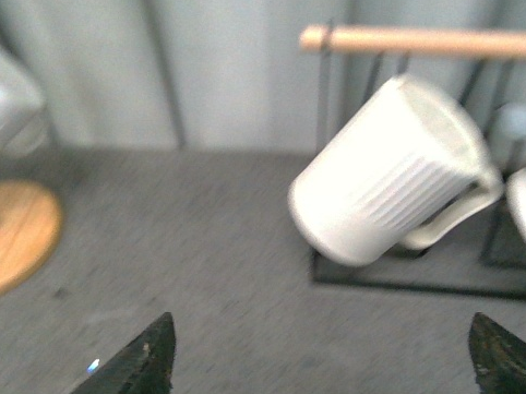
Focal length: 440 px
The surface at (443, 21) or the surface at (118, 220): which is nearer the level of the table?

The surface at (118, 220) is lower.

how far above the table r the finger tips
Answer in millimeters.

I'd estimate 209 millimeters.

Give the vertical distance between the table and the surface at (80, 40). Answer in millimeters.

It's 123 millimeters up.

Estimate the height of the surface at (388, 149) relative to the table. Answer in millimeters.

It's 147 millimeters up.

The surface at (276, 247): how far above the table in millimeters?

Its height is 0 millimeters.

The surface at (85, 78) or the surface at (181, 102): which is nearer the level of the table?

It's the surface at (181, 102).

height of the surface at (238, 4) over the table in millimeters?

Its height is 148 millimeters.

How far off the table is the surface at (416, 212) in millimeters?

It's 107 millimeters up.

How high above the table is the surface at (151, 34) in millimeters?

It's 119 millimeters up.

